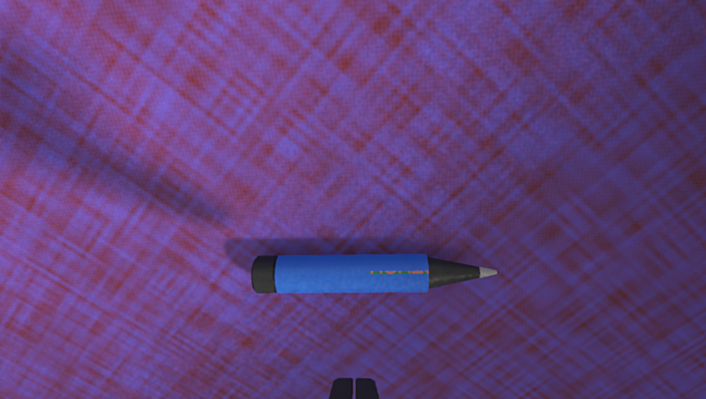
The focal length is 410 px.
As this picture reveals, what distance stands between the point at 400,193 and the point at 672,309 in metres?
0.123

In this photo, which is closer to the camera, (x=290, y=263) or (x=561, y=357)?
(x=290, y=263)

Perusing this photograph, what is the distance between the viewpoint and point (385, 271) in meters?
0.150

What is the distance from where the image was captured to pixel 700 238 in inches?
6.09

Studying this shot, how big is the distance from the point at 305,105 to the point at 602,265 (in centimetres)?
12.9

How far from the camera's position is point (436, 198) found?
0.152 meters

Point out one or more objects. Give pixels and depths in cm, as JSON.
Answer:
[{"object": "marker", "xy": [358, 273], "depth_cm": 15.0}]

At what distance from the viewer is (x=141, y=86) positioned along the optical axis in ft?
0.455

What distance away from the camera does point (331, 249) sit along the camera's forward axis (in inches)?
6.37

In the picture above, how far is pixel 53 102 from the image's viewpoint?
142mm

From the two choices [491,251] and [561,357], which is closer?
[491,251]

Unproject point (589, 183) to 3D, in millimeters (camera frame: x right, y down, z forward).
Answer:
(84, -6, 147)

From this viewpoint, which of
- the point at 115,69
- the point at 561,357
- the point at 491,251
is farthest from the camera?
the point at 561,357

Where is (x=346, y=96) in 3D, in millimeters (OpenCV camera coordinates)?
(-2, -34, 138)

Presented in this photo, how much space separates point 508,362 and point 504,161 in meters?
0.094

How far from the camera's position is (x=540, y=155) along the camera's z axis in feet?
0.472

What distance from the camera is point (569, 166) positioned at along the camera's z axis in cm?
14.5

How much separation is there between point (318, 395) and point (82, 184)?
13.5 cm
